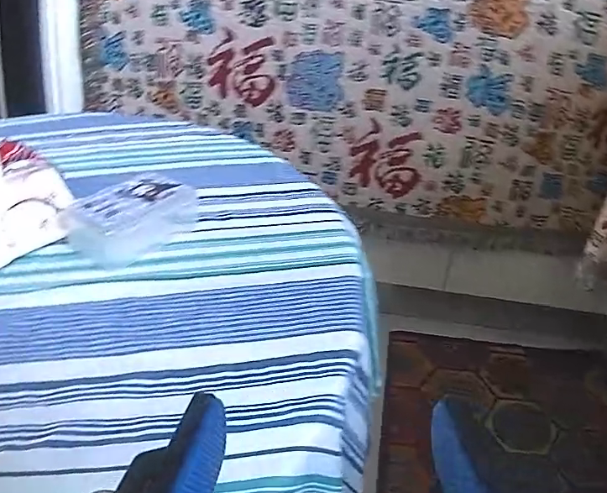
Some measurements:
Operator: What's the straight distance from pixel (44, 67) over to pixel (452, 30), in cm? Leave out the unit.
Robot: 65.8
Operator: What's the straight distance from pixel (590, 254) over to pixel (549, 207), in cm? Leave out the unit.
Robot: 10.7
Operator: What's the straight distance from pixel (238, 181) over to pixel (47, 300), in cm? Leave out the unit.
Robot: 21.4
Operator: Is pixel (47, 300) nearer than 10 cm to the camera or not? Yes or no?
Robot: no
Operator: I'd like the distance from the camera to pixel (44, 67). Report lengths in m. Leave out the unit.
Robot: 0.760
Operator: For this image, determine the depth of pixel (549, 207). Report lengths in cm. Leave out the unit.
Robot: 78.3
